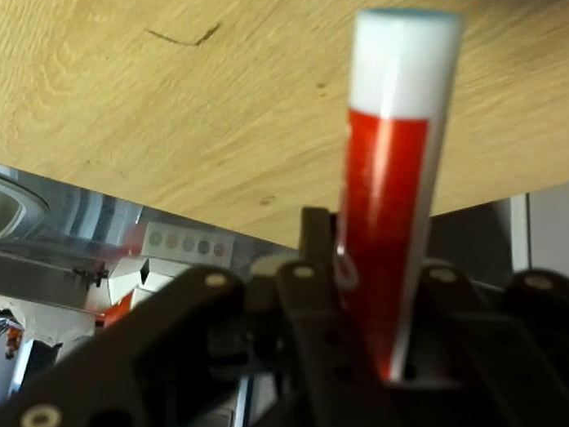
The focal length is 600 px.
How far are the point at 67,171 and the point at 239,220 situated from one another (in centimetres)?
16.0

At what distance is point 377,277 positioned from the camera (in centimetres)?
12.8

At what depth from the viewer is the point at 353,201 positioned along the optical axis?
0.412ft

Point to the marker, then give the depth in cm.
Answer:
[388, 199], 12.0 cm

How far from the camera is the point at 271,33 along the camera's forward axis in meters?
0.276

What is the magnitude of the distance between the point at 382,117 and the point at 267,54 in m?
0.190

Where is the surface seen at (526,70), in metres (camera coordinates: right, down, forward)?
(0.109, -0.066, 0.288)

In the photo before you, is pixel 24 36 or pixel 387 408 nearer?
pixel 387 408

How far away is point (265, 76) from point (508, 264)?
628mm

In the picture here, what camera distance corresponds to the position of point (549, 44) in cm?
26.8

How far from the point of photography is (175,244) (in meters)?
0.877

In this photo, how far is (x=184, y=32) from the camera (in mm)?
280

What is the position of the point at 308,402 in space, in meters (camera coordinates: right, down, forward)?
(0.003, 0.027, 0.088)

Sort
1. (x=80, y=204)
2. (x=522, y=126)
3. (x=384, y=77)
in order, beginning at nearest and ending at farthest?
(x=384, y=77), (x=522, y=126), (x=80, y=204)

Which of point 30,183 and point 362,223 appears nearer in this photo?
point 362,223

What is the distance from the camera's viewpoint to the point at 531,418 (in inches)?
3.29

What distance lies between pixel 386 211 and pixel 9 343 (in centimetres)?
346.6

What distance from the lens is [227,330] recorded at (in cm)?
11.6
